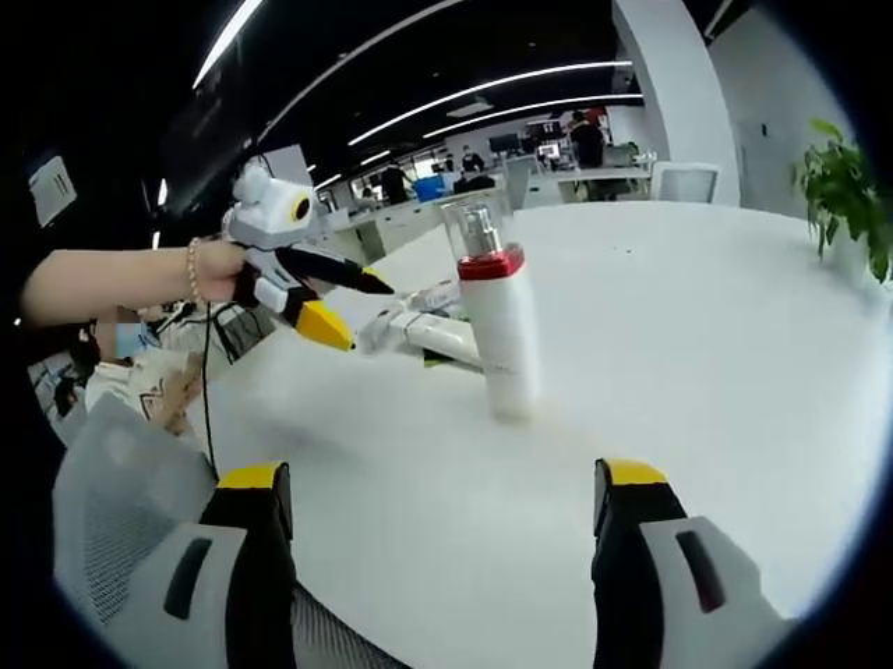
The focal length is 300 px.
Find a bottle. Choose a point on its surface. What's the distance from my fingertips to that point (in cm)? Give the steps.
Where the fingertips would meet: pixel (467, 456), depth ≈ 12.8 cm
Bottle: pixel (494, 282), depth ≈ 17.1 cm
Ahead = object depth − fingertip depth = 17.1 − 12.8 = 4.3 cm
Right of the fingertips ≈ 2.0 cm
Down from the fingertips ≈ -8.7 cm
Total distance = √(ahead² + right² + down²) = √(4.3² + 2.0² + (-8.7)²) = 9.9 cm
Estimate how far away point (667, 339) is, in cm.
23.6
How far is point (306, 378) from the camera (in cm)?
38.7
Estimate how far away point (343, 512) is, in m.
0.188
